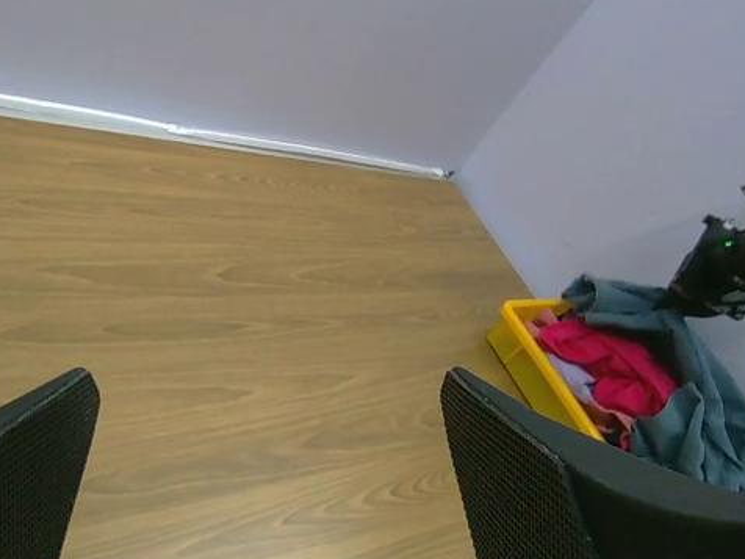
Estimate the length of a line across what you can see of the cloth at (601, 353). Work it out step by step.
True size ~ 15.1 cm
Endpoints: (568, 319), (658, 412)
Size in pixels = sqrt((658 - 568)**2 + (412 - 319)**2) = 129 px
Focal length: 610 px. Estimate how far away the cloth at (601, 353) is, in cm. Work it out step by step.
Depth = focal length * true size / size in pixels = 610 * 15.1 / 129 = 71.4 cm
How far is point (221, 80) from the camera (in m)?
0.813
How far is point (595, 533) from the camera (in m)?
0.074
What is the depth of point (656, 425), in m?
0.715
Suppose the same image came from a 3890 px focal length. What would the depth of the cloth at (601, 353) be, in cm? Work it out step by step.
Depth = focal length * true size / size in pixels = 3890 * 15.1 / 129 = 455.3 cm
